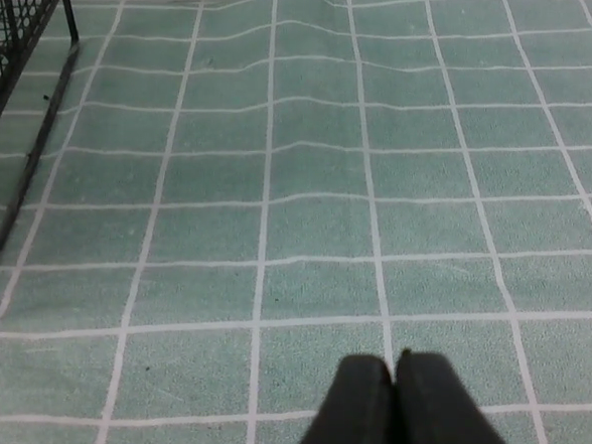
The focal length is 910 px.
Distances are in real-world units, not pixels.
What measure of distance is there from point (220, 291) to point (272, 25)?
0.219m

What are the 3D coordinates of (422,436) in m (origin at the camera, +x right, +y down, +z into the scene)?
(0.013, 0.021, 0.092)

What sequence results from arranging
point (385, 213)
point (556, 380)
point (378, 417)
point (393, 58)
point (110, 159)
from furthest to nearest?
point (393, 58) → point (110, 159) → point (385, 213) → point (556, 380) → point (378, 417)

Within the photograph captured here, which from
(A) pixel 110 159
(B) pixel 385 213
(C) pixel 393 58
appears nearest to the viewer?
(B) pixel 385 213

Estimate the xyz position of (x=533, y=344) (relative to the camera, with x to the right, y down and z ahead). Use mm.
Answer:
(88, 46, 336)

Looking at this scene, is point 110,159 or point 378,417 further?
point 110,159

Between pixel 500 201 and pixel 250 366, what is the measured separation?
14.5cm

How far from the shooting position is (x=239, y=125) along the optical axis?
1.522 feet

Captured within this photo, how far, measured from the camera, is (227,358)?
1.109 ft

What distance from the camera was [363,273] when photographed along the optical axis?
1.218 ft

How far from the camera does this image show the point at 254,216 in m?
0.404

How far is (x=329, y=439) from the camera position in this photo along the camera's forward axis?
0.303 feet

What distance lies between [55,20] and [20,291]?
23.8 cm

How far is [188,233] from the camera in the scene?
0.397 meters

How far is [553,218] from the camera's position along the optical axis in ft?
1.298

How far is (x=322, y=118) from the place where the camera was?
1.523ft

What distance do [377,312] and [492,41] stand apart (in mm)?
243

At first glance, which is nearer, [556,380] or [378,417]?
[378,417]

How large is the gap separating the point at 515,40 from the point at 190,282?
0.886 ft

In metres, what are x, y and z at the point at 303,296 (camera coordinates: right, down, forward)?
(0.003, 0.029, 0.363)

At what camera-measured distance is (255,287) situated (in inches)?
14.47

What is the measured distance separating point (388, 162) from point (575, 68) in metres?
0.146

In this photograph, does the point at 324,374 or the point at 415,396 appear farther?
the point at 324,374
